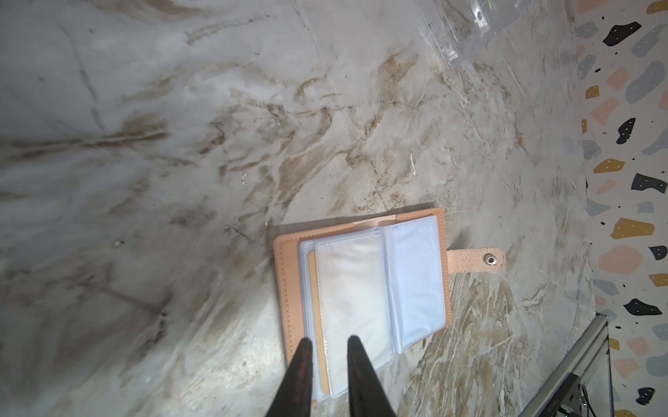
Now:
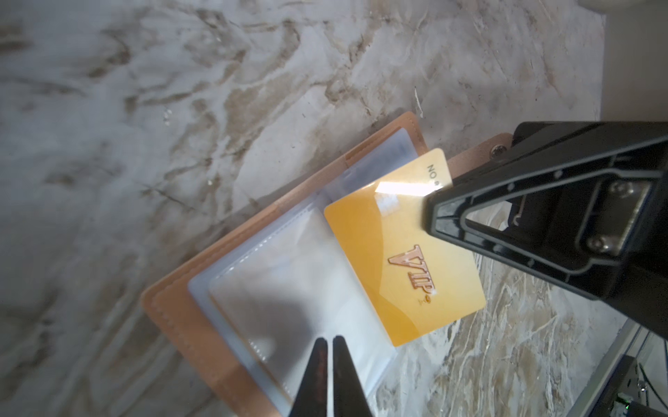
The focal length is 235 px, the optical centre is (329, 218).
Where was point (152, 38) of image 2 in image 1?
[238, 126]
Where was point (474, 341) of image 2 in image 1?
[443, 350]
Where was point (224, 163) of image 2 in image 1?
[276, 210]
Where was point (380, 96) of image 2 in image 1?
[385, 159]
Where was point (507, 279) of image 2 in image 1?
[472, 302]
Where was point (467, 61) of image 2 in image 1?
[452, 130]
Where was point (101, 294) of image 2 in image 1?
[195, 297]
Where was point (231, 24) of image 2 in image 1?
[287, 113]
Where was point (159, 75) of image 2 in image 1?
[240, 150]
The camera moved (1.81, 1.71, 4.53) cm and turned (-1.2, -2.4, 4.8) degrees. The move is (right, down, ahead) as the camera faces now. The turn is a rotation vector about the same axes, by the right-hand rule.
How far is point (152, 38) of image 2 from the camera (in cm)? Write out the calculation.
In image 1: (238, 126)
Lens distortion: small, but non-square pixels can throw off triangulation
Depth by eye ≈ 9.2 cm
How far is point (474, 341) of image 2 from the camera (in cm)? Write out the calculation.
In image 1: (443, 350)
Lens distortion: small, but non-square pixels can throw off triangulation
Depth by eye ≈ 17.9 cm
